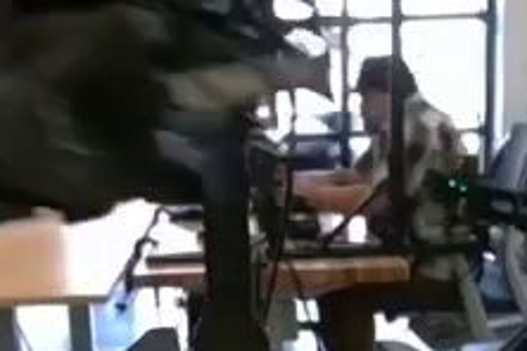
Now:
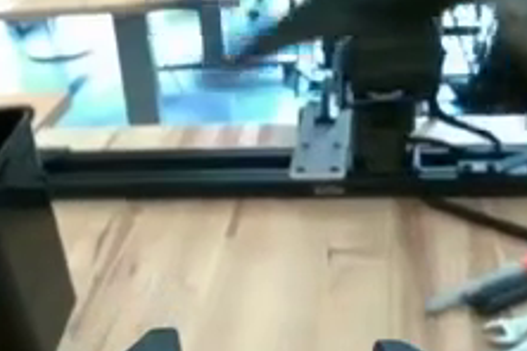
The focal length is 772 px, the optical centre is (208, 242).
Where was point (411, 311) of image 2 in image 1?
out of view
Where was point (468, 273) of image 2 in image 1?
out of view
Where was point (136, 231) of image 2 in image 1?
out of view
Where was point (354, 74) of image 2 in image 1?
out of view
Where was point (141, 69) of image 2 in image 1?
out of view
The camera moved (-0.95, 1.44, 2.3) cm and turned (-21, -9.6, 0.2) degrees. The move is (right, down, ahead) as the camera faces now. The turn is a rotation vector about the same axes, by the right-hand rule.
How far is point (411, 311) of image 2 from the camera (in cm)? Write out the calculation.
Match in image 1: out of view, so can't triangulate
Estimated depth: about 54.8 cm
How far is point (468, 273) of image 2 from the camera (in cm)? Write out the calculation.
Match in image 1: out of view, so can't triangulate
Estimated depth: about 58.0 cm
